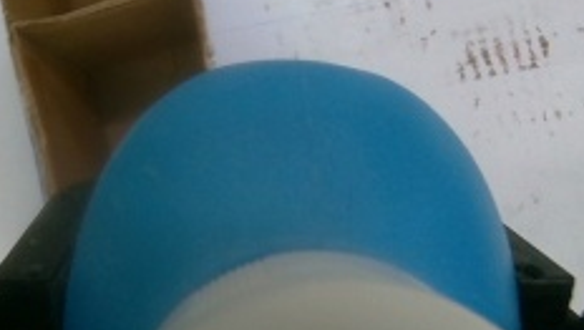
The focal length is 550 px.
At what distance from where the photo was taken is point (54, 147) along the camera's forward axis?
278 millimetres

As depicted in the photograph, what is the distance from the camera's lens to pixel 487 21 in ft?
1.505

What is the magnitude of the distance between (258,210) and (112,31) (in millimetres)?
270

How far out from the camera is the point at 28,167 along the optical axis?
0.410 meters

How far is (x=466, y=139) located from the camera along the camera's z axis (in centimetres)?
45.6

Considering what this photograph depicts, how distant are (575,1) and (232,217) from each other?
0.467m

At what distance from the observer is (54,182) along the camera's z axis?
26.6 cm

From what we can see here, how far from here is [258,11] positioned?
43.9 centimetres

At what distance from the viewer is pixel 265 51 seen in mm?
439

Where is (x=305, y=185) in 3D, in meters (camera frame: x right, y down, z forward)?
(0.002, 0.003, 0.083)

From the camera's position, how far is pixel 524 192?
46.2 cm

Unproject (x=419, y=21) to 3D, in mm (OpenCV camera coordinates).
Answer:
(97, -112, 453)

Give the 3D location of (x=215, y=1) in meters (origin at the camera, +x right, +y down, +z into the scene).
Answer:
(-0.062, -0.131, 0.436)

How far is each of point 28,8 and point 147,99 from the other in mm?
138

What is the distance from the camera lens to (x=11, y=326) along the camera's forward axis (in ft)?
0.261
